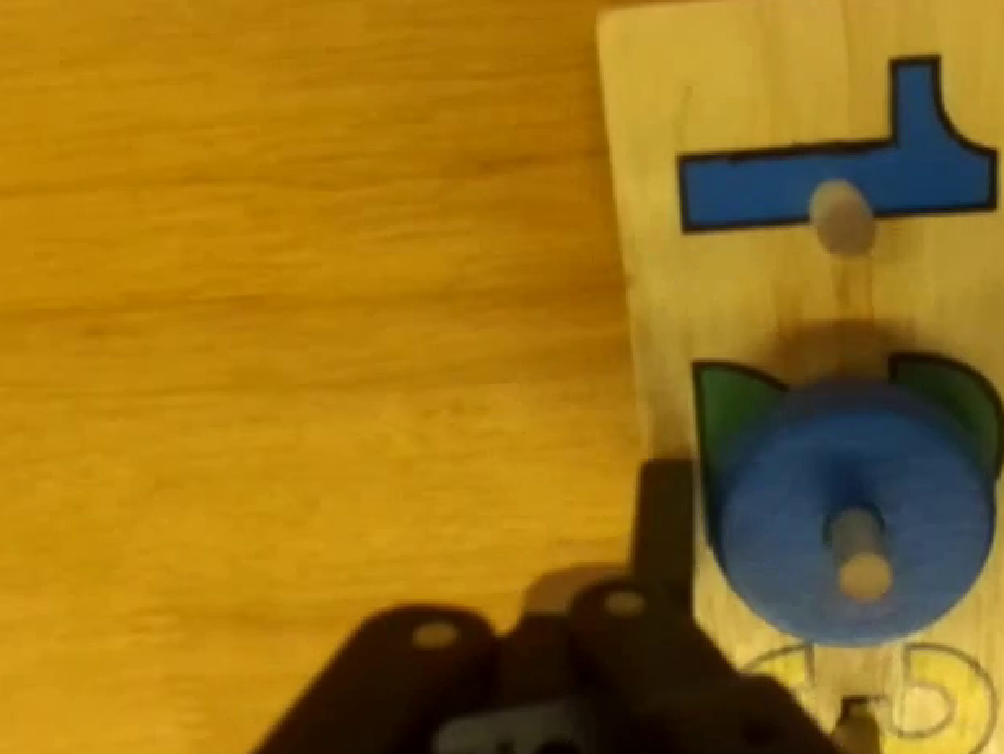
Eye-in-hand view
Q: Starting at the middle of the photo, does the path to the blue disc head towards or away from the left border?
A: away from
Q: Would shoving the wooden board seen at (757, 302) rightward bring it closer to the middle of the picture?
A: no
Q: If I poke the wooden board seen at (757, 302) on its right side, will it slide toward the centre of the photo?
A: yes
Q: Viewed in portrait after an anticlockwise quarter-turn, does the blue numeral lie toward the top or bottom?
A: top
